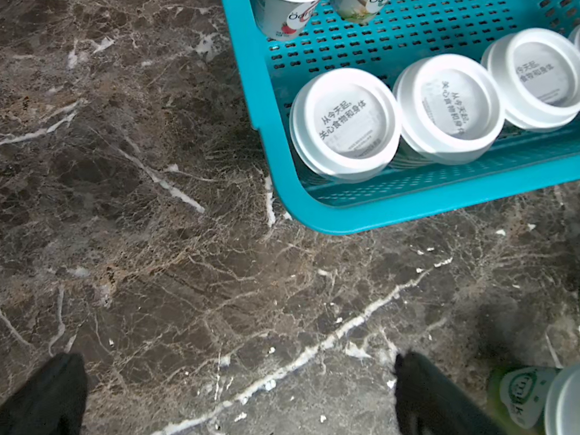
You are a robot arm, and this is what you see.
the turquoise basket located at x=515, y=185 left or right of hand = right
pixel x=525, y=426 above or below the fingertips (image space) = below
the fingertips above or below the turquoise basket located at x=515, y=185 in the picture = below
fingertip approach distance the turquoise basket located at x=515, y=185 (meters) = 0.109
